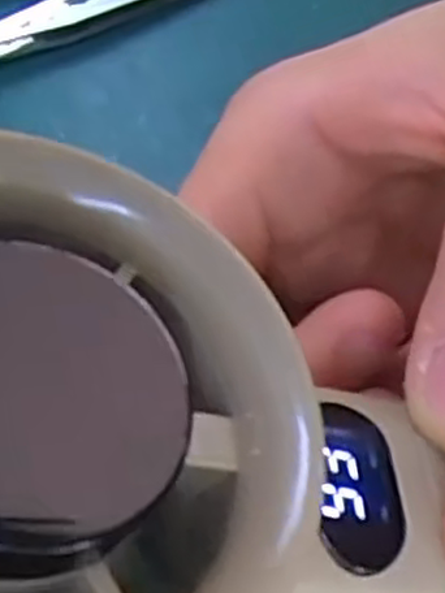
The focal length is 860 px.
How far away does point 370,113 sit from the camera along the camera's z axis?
5.43 inches

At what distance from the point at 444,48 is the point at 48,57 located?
0.114 meters

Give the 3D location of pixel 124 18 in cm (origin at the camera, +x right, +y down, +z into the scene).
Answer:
(-2.5, -7.1, 21.7)

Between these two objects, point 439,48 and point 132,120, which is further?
point 132,120

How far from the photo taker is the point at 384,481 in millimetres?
106

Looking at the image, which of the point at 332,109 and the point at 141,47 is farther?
the point at 141,47

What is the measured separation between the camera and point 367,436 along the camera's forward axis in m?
0.109

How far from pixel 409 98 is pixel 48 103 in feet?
0.359

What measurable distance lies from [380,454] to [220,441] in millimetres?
26

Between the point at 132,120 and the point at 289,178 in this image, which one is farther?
the point at 132,120

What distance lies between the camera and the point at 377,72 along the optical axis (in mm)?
138

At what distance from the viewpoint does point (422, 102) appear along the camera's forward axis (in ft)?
0.444

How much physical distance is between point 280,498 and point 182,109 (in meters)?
0.144

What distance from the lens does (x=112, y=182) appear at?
0.098 meters

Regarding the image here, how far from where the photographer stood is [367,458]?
0.108 metres

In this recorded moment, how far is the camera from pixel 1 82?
0.709ft

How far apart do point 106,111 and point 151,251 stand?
12.3cm

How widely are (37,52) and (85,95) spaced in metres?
0.017

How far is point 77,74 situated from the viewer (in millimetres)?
217

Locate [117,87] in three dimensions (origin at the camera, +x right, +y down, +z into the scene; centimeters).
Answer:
(-2.6, -5.3, 21.5)

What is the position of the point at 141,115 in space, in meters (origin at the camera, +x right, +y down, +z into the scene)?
(-0.020, -0.045, 0.213)
